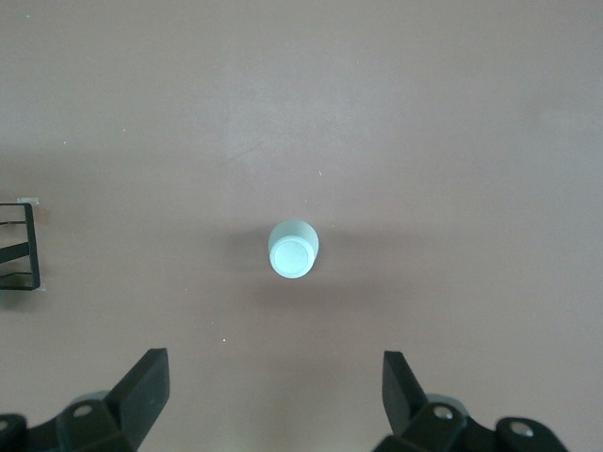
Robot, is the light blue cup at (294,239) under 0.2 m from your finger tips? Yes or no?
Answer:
No
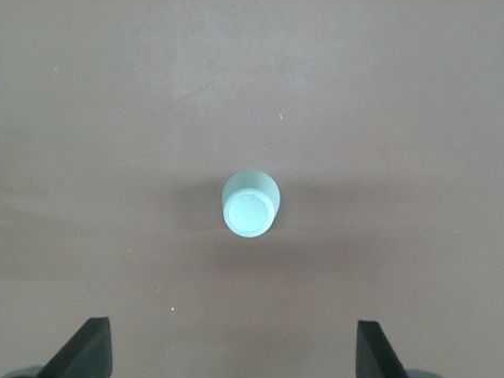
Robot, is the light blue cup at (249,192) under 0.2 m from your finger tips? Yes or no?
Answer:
No
